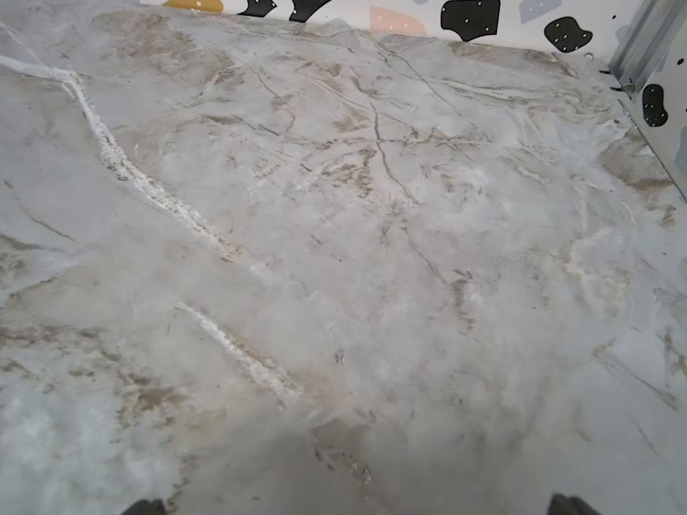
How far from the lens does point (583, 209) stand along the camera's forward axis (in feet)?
0.789

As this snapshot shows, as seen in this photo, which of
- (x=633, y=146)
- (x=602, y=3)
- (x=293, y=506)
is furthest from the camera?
(x=602, y=3)

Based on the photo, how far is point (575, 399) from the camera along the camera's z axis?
162 mm

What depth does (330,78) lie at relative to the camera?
312 millimetres

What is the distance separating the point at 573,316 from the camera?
0.189 meters

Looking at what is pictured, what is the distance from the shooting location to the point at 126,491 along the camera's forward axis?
0.444 ft

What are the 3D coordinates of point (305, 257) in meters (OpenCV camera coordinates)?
(-0.019, 0.000, 0.202)

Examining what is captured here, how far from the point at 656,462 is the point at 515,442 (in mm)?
56

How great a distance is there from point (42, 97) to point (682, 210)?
1.330 ft

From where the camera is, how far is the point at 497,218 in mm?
228

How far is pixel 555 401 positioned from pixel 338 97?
0.229 metres

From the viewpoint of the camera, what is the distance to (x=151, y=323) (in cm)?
17.5

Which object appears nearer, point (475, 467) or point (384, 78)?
point (475, 467)

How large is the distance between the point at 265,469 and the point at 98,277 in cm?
11.4

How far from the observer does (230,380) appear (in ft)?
0.530

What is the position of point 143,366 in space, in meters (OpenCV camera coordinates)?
(-0.080, 0.041, 0.163)

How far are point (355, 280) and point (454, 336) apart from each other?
53 mm

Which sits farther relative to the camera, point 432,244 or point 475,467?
point 432,244

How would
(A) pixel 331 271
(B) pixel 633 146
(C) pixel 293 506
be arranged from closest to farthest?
(C) pixel 293 506 → (A) pixel 331 271 → (B) pixel 633 146

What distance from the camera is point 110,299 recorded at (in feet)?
0.595

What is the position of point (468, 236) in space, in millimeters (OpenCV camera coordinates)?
(68, -10, 218)

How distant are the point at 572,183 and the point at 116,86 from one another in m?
0.303

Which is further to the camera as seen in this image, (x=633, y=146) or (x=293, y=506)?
(x=633, y=146)
